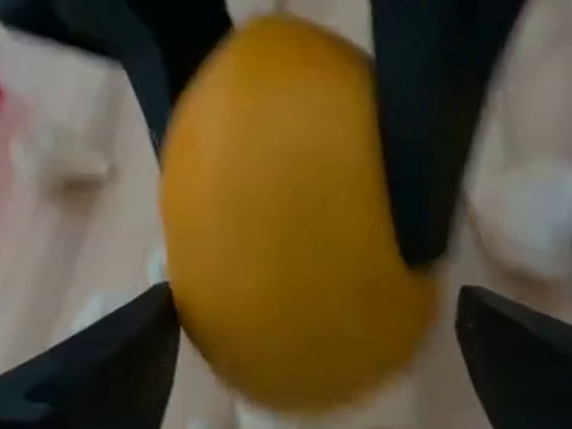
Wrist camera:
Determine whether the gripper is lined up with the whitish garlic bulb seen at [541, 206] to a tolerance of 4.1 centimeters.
no
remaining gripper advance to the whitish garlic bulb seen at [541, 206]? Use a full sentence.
Counting only the direction the gripper points, the whitish garlic bulb seen at [541, 206] is ahead of the jaw tips by 0.08 meters.
